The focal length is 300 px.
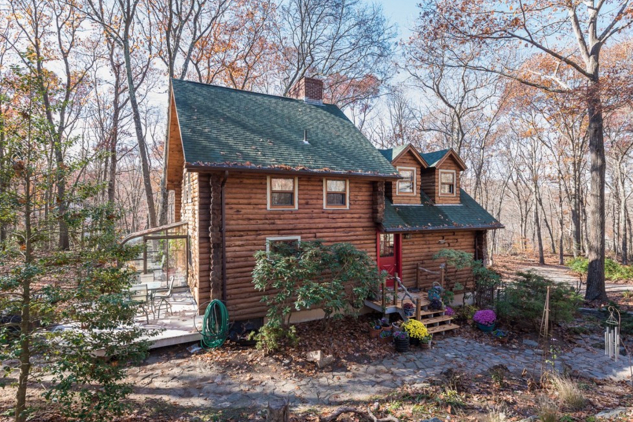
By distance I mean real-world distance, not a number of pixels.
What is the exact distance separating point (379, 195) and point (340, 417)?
290 inches

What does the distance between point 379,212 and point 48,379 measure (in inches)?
391

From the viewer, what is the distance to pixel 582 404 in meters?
5.51

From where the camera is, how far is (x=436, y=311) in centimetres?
1017

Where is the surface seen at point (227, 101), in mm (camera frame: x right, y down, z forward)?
(-3406, -4175, 11462)

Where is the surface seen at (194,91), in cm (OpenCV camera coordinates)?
(-448, -442, 1110)

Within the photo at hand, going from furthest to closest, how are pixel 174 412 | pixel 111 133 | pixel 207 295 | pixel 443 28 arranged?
pixel 111 133 → pixel 443 28 → pixel 207 295 → pixel 174 412

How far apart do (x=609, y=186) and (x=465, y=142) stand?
40.9 feet

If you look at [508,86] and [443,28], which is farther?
[508,86]

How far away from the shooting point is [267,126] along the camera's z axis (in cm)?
1105

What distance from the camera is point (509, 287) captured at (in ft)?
34.2

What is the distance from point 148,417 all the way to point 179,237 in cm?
711

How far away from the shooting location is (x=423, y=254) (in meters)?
12.3

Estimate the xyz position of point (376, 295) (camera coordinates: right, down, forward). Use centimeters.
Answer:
(212, 297, 1045)

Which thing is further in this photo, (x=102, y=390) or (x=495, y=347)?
(x=495, y=347)

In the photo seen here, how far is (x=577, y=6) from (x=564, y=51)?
808 cm

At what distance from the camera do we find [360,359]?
8035mm

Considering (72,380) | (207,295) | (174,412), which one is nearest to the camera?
(72,380)

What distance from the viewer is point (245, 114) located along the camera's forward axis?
1123cm

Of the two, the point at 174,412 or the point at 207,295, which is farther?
the point at 207,295

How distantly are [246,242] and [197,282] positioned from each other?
185 cm

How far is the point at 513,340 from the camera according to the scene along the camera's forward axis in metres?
9.37

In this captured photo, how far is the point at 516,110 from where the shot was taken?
21.0 m
